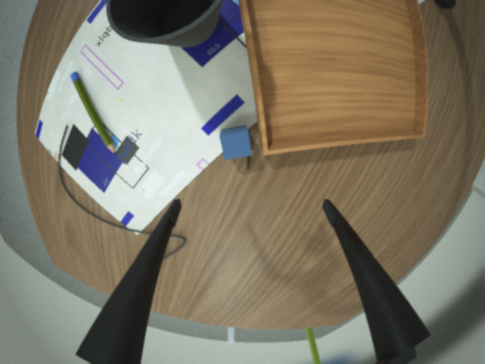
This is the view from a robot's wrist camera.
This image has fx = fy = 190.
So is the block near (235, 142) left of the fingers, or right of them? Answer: left
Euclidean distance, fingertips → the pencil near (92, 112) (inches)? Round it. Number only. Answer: 8
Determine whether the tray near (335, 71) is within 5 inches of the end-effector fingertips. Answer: no
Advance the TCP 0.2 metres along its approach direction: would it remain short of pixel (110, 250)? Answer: no
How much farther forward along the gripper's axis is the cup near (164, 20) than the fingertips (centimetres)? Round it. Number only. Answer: 10
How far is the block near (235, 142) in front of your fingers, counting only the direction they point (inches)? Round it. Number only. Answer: 3
